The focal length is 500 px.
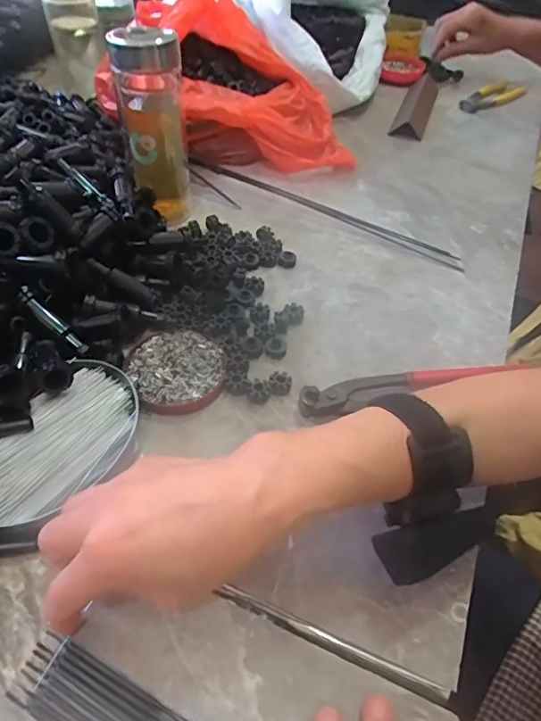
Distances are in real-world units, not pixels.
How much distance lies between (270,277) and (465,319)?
196 mm

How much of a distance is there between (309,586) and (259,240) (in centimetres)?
34.5

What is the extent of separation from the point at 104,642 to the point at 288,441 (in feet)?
0.506

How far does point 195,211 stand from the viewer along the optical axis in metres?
0.578

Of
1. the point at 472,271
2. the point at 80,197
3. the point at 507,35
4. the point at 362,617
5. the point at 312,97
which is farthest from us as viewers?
the point at 507,35

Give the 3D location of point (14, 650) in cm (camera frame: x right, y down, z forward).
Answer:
(-14.2, 16.1, 27.5)

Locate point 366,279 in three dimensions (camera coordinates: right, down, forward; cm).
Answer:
(9.9, -8.3, 51.1)

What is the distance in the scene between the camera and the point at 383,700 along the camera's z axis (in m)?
0.262

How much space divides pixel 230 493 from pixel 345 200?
1.514 feet

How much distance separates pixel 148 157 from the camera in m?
0.493

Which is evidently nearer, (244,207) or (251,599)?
(251,599)

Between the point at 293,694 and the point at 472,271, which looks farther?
the point at 472,271

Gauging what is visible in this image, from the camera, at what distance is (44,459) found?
333 millimetres

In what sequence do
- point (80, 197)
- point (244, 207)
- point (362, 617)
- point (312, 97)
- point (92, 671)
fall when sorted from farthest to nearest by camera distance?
1. point (312, 97)
2. point (244, 207)
3. point (80, 197)
4. point (362, 617)
5. point (92, 671)

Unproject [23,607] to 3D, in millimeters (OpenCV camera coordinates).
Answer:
(-144, 144, 290)

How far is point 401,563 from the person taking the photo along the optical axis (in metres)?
0.276

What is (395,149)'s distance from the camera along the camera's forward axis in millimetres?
690

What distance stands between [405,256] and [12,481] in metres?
0.427

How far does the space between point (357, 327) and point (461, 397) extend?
0.185m

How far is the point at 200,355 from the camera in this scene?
0.414 metres

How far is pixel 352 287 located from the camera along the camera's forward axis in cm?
50.2

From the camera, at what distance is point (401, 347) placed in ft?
1.499

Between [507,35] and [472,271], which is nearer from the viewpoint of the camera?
[472,271]
